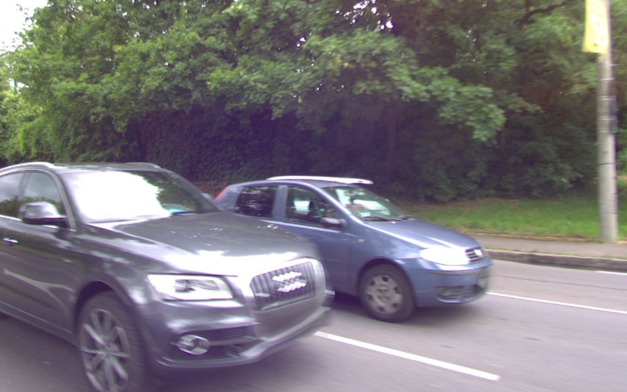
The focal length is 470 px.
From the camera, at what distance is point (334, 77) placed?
1281 centimetres

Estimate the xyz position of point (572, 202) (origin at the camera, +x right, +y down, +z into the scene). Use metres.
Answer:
(8.15, 0.16, 16.47)

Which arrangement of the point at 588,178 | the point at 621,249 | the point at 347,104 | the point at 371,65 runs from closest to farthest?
the point at 621,249, the point at 371,65, the point at 347,104, the point at 588,178

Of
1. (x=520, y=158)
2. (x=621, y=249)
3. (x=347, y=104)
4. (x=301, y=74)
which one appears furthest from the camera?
(x=520, y=158)

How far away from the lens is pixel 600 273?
8.52m

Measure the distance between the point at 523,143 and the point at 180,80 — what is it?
500 inches

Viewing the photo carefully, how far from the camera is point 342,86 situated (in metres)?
14.7

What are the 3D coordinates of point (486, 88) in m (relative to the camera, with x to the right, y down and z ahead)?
(3.97, -2.44, 11.58)

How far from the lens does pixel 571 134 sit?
1737 centimetres

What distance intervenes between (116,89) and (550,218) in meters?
13.3

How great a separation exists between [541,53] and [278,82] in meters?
10.2

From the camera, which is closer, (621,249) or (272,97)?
(621,249)

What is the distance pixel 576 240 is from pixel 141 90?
12746 mm

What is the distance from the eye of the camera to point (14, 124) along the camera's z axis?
33789mm

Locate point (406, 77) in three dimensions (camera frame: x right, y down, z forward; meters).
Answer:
(2.04, -2.59, 10.89)

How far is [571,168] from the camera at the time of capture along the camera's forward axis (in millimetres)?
17369

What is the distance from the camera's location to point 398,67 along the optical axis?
11.1 m

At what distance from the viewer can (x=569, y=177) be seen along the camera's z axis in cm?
1706

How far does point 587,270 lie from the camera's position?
871cm

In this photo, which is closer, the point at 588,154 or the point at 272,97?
the point at 272,97

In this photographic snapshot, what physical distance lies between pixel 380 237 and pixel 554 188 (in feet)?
48.1

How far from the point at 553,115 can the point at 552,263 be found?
1091 centimetres
